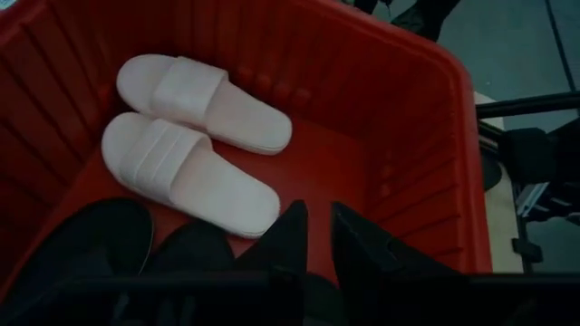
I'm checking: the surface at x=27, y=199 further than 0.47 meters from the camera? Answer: No.
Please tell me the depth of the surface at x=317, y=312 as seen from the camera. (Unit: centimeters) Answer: Around 34.5 centimeters.
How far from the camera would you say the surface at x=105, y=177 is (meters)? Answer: Around 0.373 meters.
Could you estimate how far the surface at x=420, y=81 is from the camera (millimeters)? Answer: Roughly 373 millimeters.
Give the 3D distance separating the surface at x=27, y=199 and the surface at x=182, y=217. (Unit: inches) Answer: Roughly 6.1 inches.
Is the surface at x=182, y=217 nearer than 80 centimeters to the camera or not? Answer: Yes.
